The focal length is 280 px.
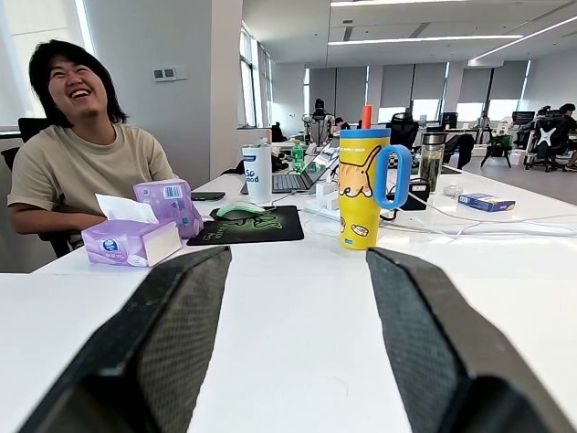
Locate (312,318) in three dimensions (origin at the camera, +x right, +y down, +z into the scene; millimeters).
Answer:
(29, 121, 320)

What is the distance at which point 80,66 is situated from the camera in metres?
0.893

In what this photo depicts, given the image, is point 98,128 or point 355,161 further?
point 98,128

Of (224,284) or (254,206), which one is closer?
(224,284)

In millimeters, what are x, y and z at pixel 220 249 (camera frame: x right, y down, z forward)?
(-23, 11, 92)

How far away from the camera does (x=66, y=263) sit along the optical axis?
1.614 ft

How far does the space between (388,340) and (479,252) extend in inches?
19.58

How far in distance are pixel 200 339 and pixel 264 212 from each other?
68.0 centimetres

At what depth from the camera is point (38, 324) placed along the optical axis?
0.329m

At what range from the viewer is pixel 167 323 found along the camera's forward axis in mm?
58

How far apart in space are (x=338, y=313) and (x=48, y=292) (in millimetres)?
411

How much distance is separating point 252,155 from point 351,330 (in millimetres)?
628

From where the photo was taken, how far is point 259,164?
0.827 m

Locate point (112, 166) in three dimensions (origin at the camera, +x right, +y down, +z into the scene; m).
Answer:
(-0.589, -0.165, 0.958)

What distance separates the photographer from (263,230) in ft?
2.040

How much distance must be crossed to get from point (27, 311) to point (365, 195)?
506 millimetres

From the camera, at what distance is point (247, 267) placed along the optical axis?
0.455 m

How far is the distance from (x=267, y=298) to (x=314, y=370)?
132 millimetres

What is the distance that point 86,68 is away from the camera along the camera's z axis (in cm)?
89.8

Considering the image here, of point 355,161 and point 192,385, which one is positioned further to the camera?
point 355,161

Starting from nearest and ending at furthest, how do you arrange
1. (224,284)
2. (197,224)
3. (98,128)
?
1. (224,284)
2. (197,224)
3. (98,128)

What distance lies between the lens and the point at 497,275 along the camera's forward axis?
397 millimetres

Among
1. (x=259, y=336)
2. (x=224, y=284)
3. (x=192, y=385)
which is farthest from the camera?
(x=259, y=336)
